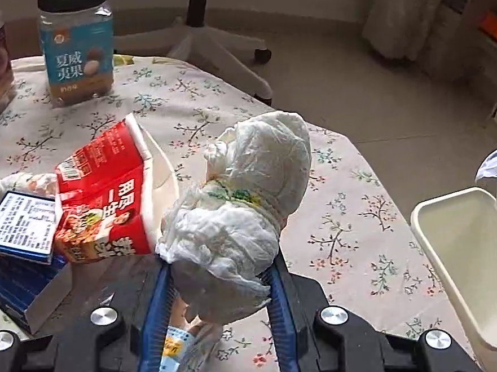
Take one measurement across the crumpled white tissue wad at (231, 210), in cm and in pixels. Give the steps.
Real size ≈ 7.2 cm
Edges: (196, 316), (265, 113)
Size in pixels = √((265 − 196)² + (316 − 113)²) = 214 px
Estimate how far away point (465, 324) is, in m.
0.279
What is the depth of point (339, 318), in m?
0.074
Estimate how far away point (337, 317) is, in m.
0.075
